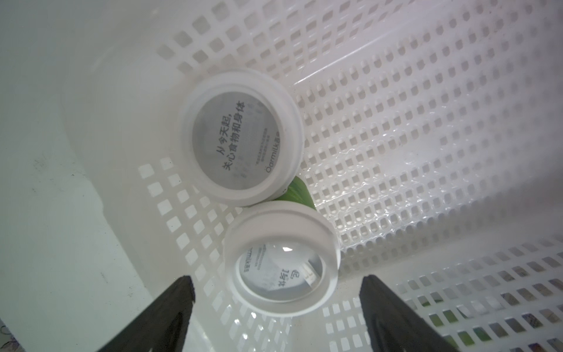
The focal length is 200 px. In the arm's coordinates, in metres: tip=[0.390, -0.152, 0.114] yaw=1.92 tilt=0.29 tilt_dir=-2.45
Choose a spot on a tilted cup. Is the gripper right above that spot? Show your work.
Tilted cup: at (281, 259)
Going straight down, the gripper lands at: (281, 258)
Offset right in the picture ≈ 0.000 m
Offset up in the picture ≈ -0.001 m
Picture right, in the arm's axes = (cos(yaw), sin(yaw)) = (cos(1.92), sin(1.92)) = (-0.342, 0.940)
Picture up, in the arm's axes = (-sin(yaw), cos(yaw)) = (-0.940, -0.342)
Move = offset right × picture right + offset up × picture up = 0.000 × (-0.342, 0.940) + (-0.001) × (-0.940, -0.342) = (0.001, 0.000) m
Target = tip + move = (0.390, -0.152) + (0.001, 0.000) = (0.391, -0.152) m
Length of the move = √(0.001² + 0.000²) = 0.001 m
Lined up (within 0.02 m)? 0.001 < 0.02, so yes
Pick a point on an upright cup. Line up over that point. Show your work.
Upright cup: at (244, 137)
Going straight down, the gripper lands at: (281, 258)
Offset right in the picture ≈ -0.020 m
Offset up in the picture ≈ 0.066 m
Picture right, in the arm's axes = (cos(yaw), sin(yaw)) = (cos(1.92), sin(1.92)) = (-0.342, 0.940)
Picture up, in the arm's axes = (-sin(yaw), cos(yaw)) = (-0.940, -0.342)
Move = offset right × picture right + offset up × picture up = -0.020 × (-0.342, 0.940) + 0.066 × (-0.940, -0.342) = (-0.055, -0.041) m
Target = tip + move = (0.390, -0.152) + (-0.055, -0.041) = (0.335, -0.193) m
Length of the move = √((-0.055)² + (-0.041)²) = 0.069 m
Lined up to begin with (within 0.02 m)? 0.069 ≥ 0.02, so no
